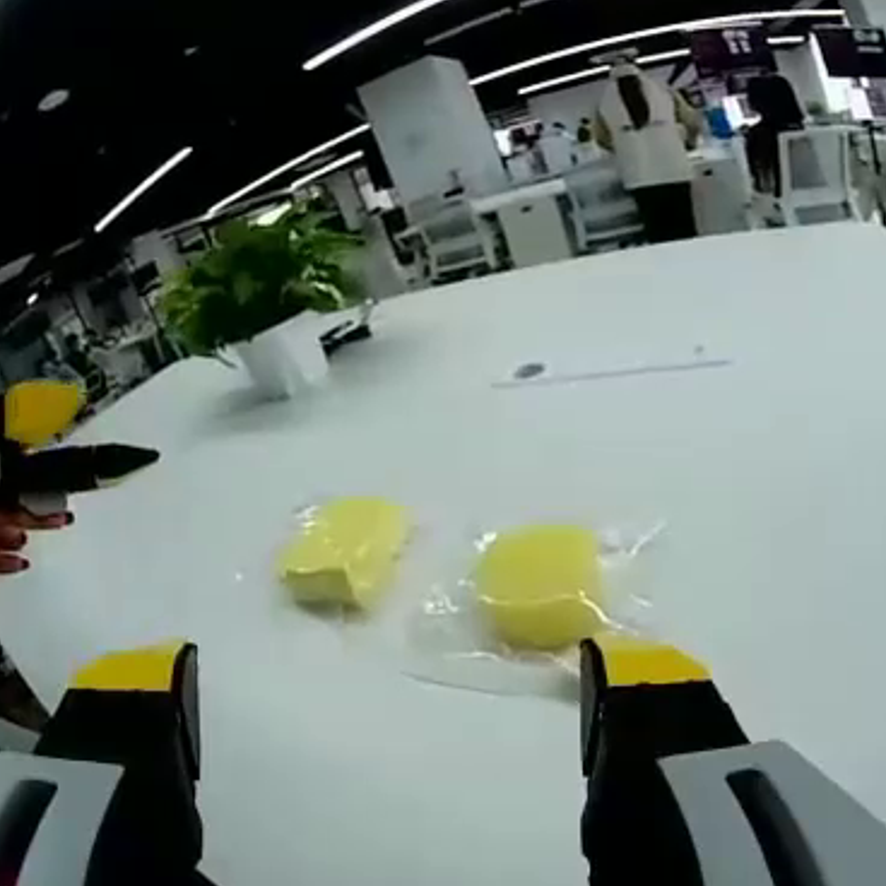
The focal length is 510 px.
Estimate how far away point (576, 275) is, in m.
0.934
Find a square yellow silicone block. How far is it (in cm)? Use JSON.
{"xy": [340, 564], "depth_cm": 35.0}
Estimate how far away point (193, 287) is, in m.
0.808
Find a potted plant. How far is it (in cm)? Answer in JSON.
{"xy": [244, 299], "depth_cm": 75.2}
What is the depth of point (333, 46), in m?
3.521
